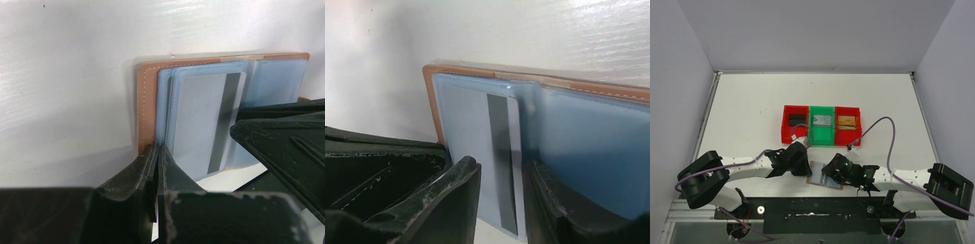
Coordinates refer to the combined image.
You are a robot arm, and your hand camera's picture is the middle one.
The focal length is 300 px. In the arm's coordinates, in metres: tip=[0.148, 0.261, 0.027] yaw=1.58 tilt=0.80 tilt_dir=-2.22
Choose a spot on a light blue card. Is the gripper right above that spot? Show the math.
Light blue card: at (475, 129)
Going straight down, the gripper lands at: (509, 158)
Gap right in the picture ≈ -0.025 m
Gap up in the picture ≈ 0.009 m
Picture right, in the arm's axes = (cos(yaw), sin(yaw)) = (cos(1.58), sin(1.58)) = (-0.009, 1.000)
Picture up, in the arm's axes = (-sin(yaw), cos(yaw)) = (-1.000, -0.009)
Move = gap right × picture right + gap up × picture up = -0.025 × (-0.009, 1.000) + 0.009 × (-1.000, -0.009) = (-0.009, -0.025) m
New position = tip + move = (0.148, 0.261) + (-0.009, -0.025) = (0.139, 0.236) m
Length of the move = √((-0.009)² + (-0.025)²) = 0.027 m
Lined up (within 0.02 m)? 0.027 ≥ 0.02, so no
